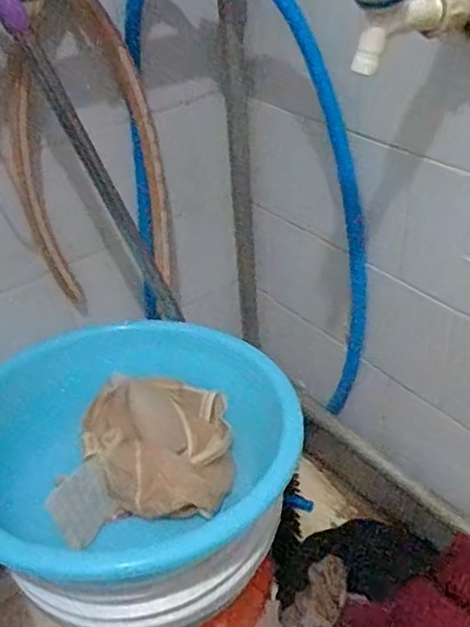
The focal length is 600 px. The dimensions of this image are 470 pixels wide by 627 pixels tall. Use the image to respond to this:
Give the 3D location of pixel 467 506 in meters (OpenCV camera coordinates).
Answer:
(0.282, 0.233, 0.737)

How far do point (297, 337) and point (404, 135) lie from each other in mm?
413

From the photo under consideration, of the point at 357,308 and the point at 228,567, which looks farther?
the point at 357,308

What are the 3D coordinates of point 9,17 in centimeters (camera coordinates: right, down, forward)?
(-20.4, -26.7, 53.9)

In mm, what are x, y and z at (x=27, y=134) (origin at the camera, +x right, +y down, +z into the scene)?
(-219, -189, 631)

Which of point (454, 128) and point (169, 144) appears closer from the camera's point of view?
point (454, 128)

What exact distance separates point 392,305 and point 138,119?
0.368 m

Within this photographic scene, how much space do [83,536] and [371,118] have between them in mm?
499

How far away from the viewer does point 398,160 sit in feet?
1.990

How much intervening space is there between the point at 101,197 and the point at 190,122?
0.153 m

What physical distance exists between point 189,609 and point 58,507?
155mm

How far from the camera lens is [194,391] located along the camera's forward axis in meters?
0.721

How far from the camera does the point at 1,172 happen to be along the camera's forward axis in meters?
0.658

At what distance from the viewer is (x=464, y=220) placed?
578 mm

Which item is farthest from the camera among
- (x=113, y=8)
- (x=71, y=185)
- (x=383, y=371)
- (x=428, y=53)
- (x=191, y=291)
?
(x=191, y=291)

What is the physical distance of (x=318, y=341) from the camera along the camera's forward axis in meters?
0.928

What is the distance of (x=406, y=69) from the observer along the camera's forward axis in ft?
1.795

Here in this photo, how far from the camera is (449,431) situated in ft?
2.414

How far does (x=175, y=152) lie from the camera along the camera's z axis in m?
0.783

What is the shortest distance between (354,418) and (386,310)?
0.682 ft

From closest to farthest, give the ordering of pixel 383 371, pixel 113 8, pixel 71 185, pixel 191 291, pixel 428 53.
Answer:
pixel 428 53 → pixel 113 8 → pixel 71 185 → pixel 383 371 → pixel 191 291

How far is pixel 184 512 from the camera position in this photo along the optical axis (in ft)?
1.977
